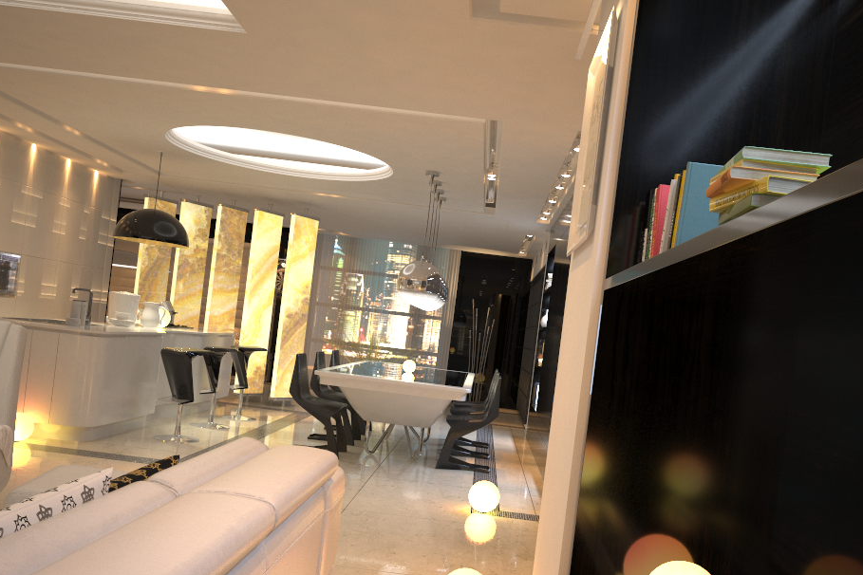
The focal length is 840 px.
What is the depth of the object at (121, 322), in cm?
795.1
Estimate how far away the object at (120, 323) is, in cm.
795.1
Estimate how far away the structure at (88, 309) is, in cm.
711.4
